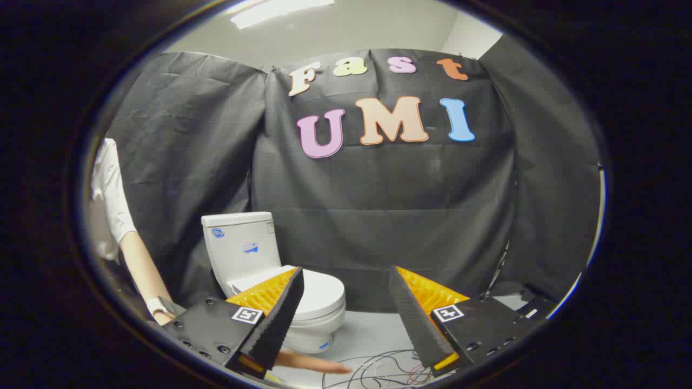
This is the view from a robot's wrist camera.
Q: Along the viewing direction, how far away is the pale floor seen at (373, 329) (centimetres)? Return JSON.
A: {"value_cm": 65.2}
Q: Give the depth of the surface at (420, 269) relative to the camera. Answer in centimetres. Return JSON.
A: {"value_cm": 86.6}
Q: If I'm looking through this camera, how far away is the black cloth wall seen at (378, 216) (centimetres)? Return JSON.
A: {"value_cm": 91.2}
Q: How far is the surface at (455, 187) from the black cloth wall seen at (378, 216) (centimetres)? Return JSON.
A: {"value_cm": 45.0}
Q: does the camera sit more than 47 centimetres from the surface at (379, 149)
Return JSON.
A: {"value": true}
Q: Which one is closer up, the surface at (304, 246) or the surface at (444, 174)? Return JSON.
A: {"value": "surface at (444, 174)"}
